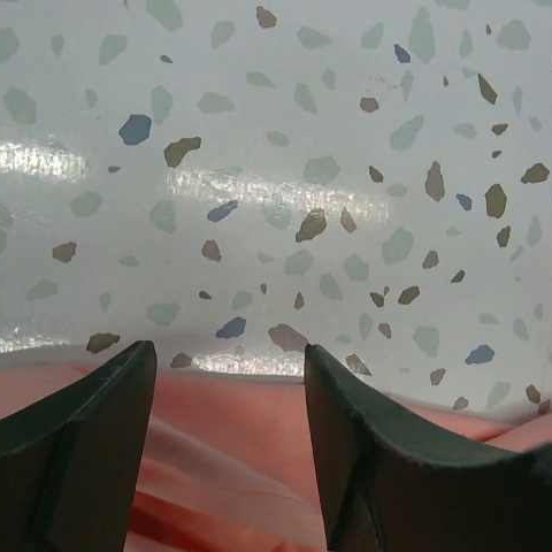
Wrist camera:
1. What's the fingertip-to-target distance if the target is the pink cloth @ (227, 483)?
Around 9.2 cm to the pink cloth @ (227, 483).
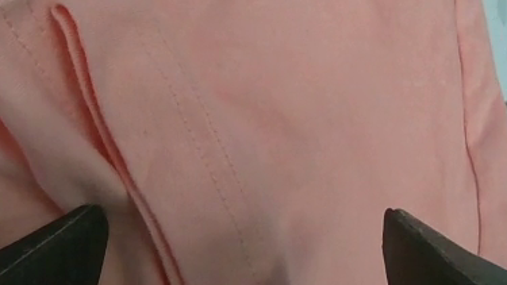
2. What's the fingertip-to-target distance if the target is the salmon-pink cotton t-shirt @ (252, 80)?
Around 5.0 cm to the salmon-pink cotton t-shirt @ (252, 80).
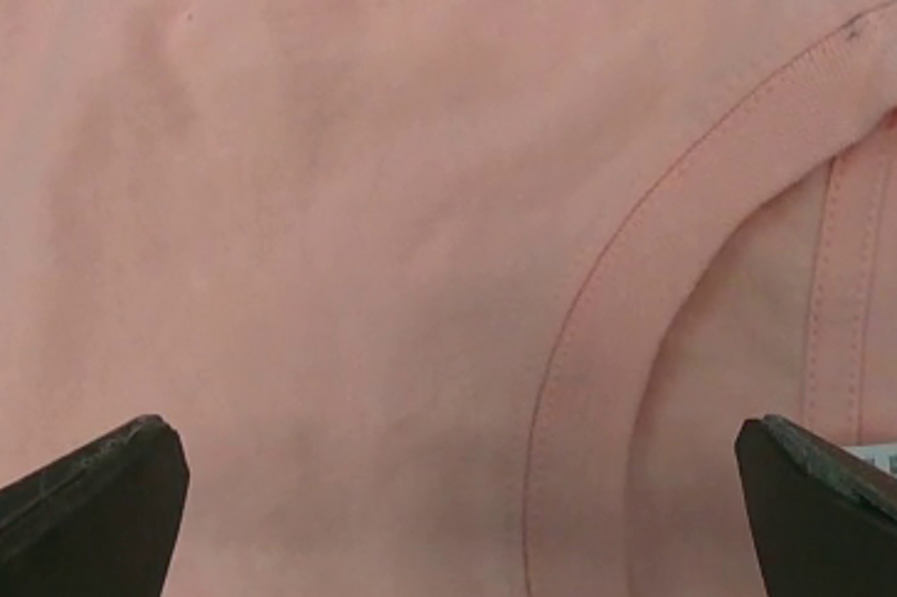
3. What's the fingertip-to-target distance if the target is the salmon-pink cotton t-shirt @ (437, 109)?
Around 8.4 cm to the salmon-pink cotton t-shirt @ (437, 109).
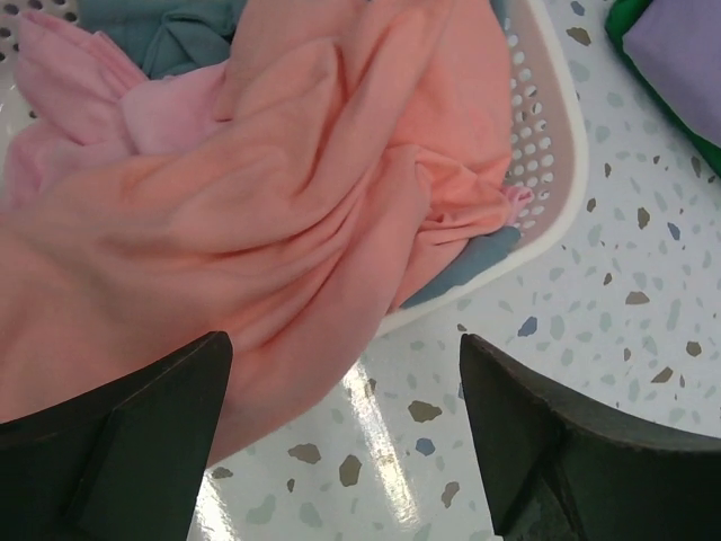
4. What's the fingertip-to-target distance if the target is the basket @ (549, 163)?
Around 20.6 cm to the basket @ (549, 163).
